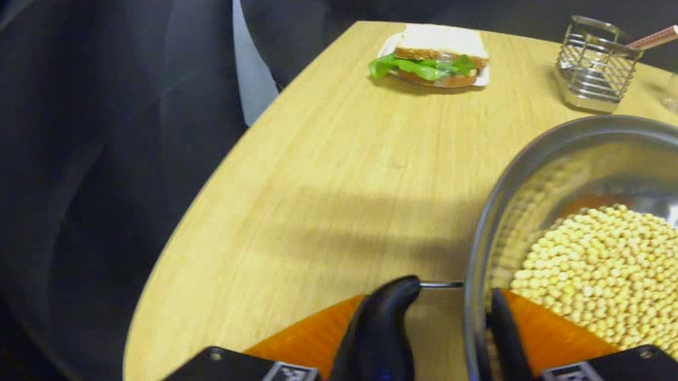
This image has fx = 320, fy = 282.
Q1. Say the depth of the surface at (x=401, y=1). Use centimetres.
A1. around 51.8 centimetres

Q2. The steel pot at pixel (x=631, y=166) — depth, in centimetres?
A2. around 14.4 centimetres

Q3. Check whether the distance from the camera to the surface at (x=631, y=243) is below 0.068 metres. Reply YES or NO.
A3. NO

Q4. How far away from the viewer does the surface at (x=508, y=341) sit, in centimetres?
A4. around 8.3 centimetres

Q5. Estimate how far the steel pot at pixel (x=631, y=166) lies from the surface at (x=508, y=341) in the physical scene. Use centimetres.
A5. around 17.8 centimetres

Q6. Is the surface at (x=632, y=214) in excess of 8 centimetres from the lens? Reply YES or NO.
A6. YES

